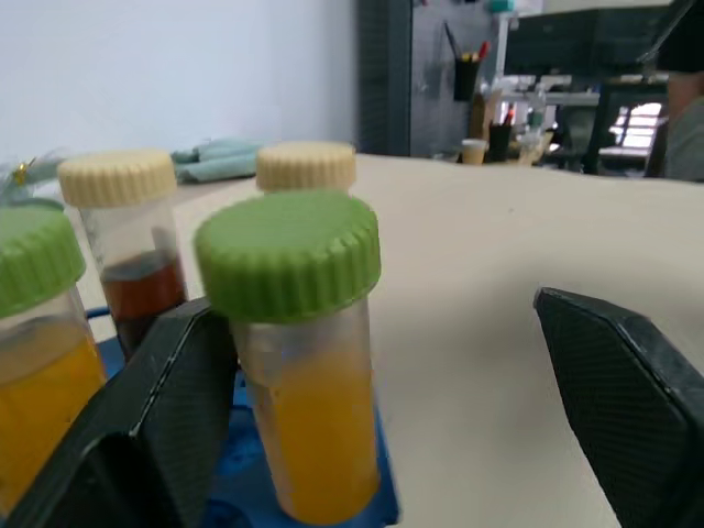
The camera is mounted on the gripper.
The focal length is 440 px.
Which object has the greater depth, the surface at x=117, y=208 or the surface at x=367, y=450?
the surface at x=117, y=208
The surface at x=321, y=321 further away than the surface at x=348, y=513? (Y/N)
N
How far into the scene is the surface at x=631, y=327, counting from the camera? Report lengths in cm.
7.1 centimetres
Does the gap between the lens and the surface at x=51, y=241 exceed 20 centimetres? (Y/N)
N
